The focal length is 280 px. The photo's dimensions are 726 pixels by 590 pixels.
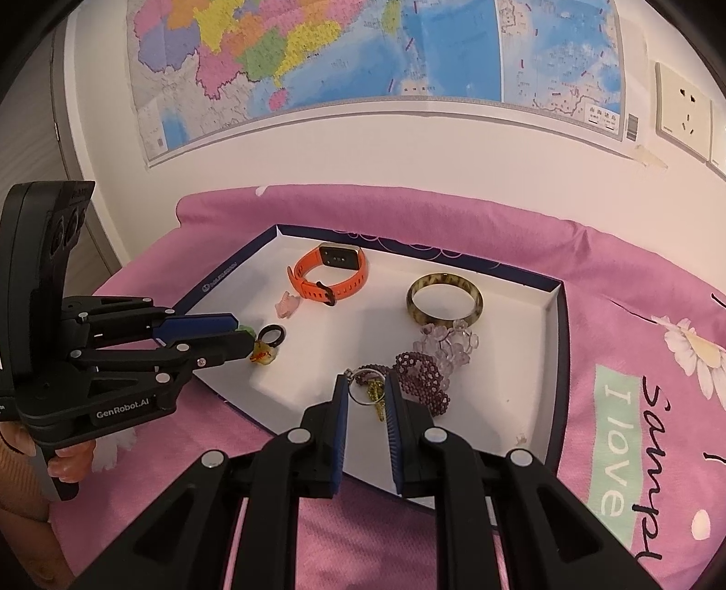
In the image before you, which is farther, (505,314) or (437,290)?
(437,290)

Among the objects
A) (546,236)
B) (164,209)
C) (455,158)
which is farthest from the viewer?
(164,209)

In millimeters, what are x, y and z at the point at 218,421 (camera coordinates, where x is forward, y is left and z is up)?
(161, 100, -85)

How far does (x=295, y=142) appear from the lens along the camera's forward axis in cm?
34.1

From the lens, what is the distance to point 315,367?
0.189m

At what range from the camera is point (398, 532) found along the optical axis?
4.04 inches

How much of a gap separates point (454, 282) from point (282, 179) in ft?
1.000

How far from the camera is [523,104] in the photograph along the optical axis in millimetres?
197

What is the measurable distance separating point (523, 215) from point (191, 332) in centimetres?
32.1

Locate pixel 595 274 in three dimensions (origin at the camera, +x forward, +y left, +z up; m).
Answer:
(0.233, -0.258, 0.028)

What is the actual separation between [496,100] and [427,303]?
0.219m

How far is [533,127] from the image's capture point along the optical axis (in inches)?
8.18

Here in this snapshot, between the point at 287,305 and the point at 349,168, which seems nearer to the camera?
the point at 287,305

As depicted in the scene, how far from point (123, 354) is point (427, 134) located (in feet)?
1.061

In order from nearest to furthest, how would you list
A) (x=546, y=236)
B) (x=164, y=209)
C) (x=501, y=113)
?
(x=501, y=113) < (x=546, y=236) < (x=164, y=209)

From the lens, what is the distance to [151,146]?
47.5cm

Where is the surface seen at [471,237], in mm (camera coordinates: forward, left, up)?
(292, -120, 65)

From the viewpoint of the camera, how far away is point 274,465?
0.194 ft

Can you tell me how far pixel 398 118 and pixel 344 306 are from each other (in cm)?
21.8

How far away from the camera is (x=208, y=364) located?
13.5 centimetres

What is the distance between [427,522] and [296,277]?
0.210 meters

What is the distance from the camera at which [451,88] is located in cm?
22.1
